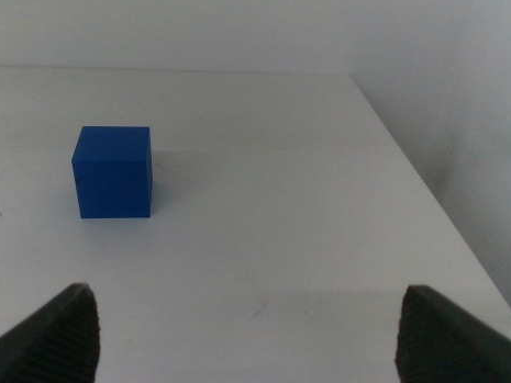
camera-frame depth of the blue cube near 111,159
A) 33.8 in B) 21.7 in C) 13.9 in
C
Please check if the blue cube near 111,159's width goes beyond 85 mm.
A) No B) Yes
A
